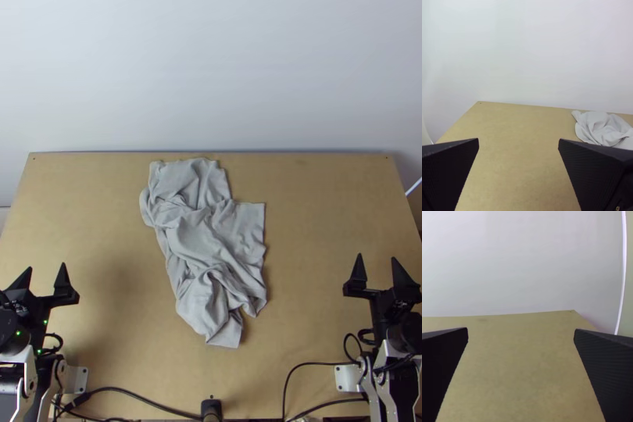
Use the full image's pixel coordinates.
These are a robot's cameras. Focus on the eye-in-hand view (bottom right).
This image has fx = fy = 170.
Out of pixel x=532, y=273 and pixel x=427, y=351, the one further from the camera is pixel x=532, y=273.
Out of pixel x=471, y=384 and pixel x=543, y=235, the one further from the camera is pixel x=543, y=235.
Out of pixel x=562, y=316 and pixel x=532, y=387, the one further from the camera is pixel x=562, y=316.
From the lens, pixel x=615, y=258 is about 0.608 metres away.
A straight line from pixel x=471, y=384 to pixel x=532, y=387 would be 0.101 metres long.
The 3D distance between pixel x=615, y=258 and pixel x=532, y=273 comes to 0.359 metres.
